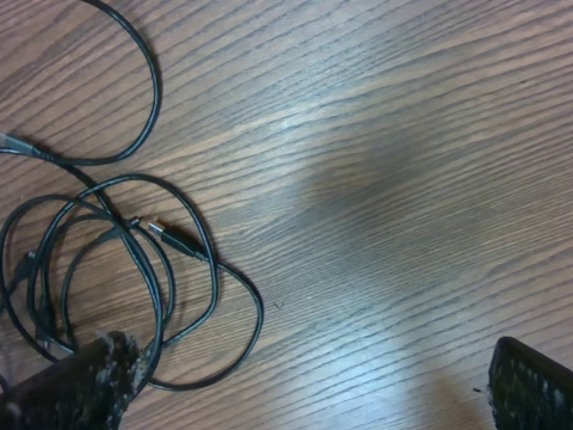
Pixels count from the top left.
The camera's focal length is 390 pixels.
In camera coordinates, the spot at pixel (90, 202) has a depth of 12.3 in.
Relative to the camera, the spot at pixel (382, 293) sits at a depth of 11.7 in.
Comparing how far the spot at pixel (420, 121) and the spot at pixel (106, 270) are from the camera, the farther is the spot at pixel (106, 270).
The spot at pixel (128, 160) is at a depth of 11.9 in.
